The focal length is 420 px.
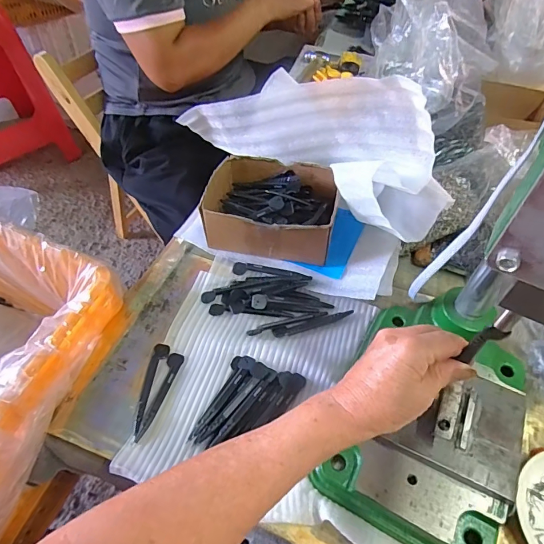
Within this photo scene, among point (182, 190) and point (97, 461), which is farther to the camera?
point (182, 190)

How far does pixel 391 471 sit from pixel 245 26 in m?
0.701

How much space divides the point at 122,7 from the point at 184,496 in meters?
0.664

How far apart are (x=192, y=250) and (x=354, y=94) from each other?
274 mm

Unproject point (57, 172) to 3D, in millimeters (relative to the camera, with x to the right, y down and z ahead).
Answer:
(-702, -324, 1369)

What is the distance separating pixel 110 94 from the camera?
820 millimetres

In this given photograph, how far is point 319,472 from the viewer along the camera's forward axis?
38.1 centimetres

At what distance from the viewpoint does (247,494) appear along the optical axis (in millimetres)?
268

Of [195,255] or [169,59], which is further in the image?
[169,59]

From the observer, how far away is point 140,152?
797 mm

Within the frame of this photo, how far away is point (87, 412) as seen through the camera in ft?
1.367

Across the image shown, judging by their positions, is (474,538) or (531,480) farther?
(531,480)

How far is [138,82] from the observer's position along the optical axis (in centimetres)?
80.6

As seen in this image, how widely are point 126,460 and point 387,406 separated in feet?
0.782

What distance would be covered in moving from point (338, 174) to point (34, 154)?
1184 millimetres

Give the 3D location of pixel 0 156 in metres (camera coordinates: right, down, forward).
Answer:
(-0.805, -0.341, 1.241)

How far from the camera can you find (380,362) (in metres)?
0.310

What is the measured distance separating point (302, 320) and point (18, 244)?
34.8cm

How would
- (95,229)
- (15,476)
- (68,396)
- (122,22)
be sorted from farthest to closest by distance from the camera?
(95,229)
(122,22)
(68,396)
(15,476)

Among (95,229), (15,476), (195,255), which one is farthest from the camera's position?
(95,229)

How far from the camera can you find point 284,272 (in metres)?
0.519

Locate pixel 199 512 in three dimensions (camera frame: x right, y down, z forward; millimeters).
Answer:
(-44, 146, 254)

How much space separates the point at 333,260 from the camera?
1.757 feet
